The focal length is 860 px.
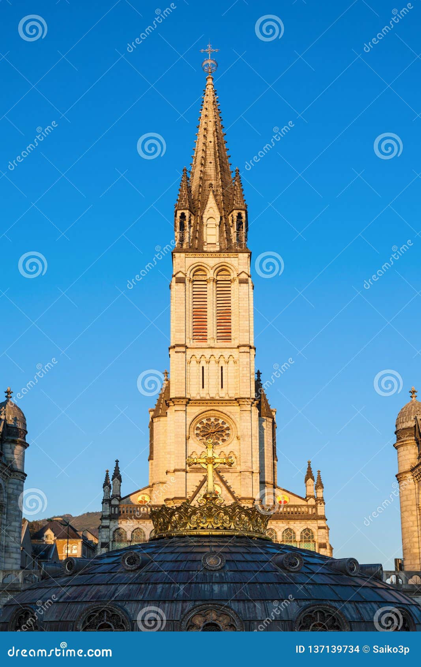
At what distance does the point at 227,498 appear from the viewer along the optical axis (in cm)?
7894

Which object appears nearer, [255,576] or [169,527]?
[255,576]

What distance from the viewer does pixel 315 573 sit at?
72.9 ft

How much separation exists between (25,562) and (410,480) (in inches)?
1495

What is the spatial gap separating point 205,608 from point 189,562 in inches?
87.5

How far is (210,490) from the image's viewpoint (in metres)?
25.6

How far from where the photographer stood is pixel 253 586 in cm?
2081

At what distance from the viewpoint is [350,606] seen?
21.0 metres

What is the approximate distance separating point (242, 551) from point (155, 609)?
3.63 m

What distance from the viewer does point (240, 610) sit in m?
20.0

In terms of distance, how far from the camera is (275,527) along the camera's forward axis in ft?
261

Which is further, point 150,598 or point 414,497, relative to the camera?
point 414,497

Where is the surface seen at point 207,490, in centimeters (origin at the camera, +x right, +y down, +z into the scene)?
(-8, 466, 2570)

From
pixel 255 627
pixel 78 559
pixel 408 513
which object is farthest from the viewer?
pixel 408 513

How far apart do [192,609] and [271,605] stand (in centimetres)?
190

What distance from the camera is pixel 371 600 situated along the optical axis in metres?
21.7

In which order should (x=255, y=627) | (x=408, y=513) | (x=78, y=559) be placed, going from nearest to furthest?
(x=255, y=627) < (x=78, y=559) < (x=408, y=513)

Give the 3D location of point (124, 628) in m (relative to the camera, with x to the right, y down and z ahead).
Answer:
(-1.96, 6.78, 19.84)

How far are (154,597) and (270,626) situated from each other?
2824mm

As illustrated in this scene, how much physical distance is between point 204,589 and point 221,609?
846 mm

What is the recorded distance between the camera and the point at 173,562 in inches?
871

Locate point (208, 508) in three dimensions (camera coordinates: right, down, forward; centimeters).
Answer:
(-7, 501, 2481)

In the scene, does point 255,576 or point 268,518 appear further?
point 268,518
